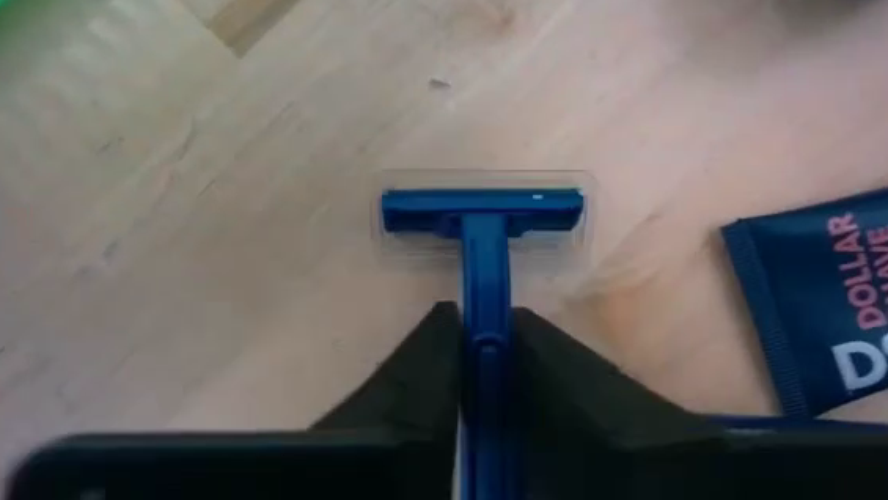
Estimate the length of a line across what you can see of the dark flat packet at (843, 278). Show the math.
Real size ≈ 3.9 cm
Edges: (826, 204), (870, 394)
Size in pixels = √((870 − 826)² + (394 − 204)²) = 195 px
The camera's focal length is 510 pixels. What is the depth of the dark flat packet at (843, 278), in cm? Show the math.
Depth = focal length × real size / size in pixels = 510 × 3.9 / 195 = 10.2 cm
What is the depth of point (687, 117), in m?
0.11
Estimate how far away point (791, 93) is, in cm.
11.1
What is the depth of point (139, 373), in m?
0.10
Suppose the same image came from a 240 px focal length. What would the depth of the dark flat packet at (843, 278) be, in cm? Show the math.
Depth = focal length × real size / size in pixels = 240 × 3.9 / 195 = 4.8 cm
